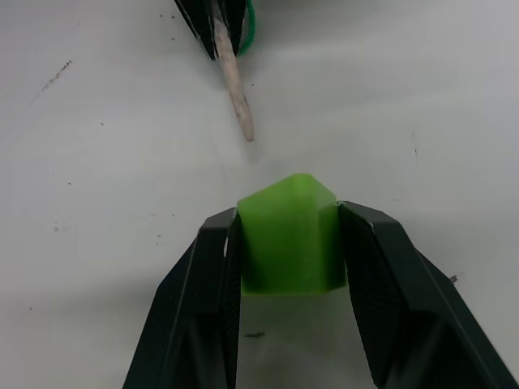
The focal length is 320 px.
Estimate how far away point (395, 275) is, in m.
0.062
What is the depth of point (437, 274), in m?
0.063
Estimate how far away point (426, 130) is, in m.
0.114
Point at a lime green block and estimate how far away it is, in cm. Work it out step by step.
Location: (293, 257)
Edges: (287, 177), (294, 294)
Span in the image = √((294 − 287)² + (294 − 177)²) = 117 px
Actual span ≈ 2.9 cm
Distance = focal length × actual span ÷ span in the image = 320 × 2.9 ÷ 117 = 7.9 cm
